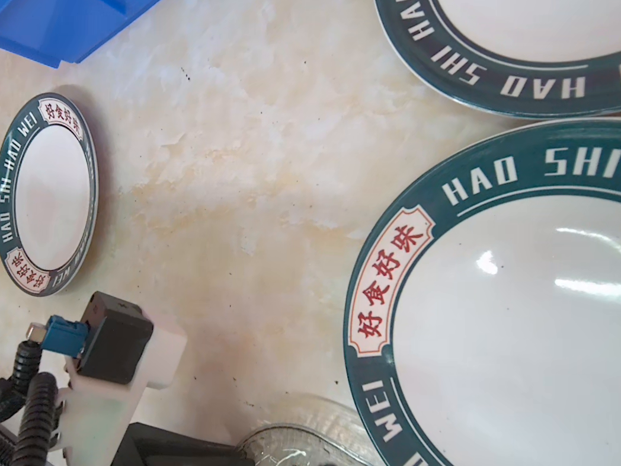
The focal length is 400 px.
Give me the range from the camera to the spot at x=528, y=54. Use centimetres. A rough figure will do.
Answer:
20cm.
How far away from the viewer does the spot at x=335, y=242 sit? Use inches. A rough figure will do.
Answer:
9in.
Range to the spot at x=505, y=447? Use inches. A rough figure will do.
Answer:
8in.
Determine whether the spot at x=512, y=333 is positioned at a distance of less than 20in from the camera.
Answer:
Yes.
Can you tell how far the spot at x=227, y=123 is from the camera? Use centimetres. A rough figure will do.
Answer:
28cm.
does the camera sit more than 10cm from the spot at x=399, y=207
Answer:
Yes.
